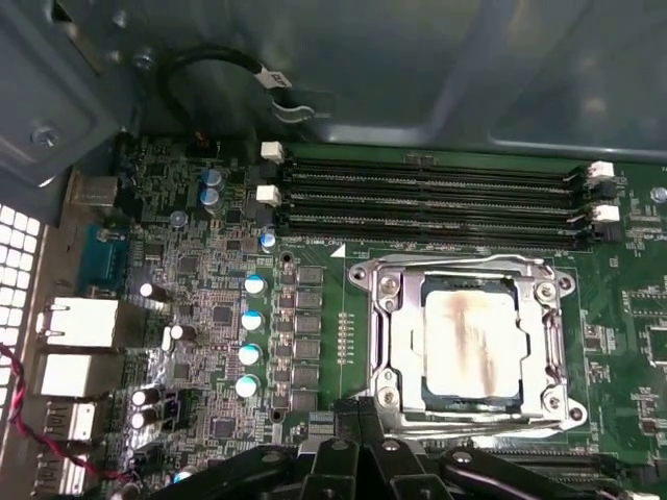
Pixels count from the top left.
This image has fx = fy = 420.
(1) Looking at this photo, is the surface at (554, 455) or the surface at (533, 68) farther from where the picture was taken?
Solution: surface at (554, 455)
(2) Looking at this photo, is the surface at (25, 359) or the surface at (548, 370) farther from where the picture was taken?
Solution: surface at (548, 370)
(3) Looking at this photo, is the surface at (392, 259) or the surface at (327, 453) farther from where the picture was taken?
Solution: surface at (392, 259)
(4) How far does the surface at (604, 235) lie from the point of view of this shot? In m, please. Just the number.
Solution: 0.175
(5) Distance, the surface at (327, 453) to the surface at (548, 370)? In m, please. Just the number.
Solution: 0.116
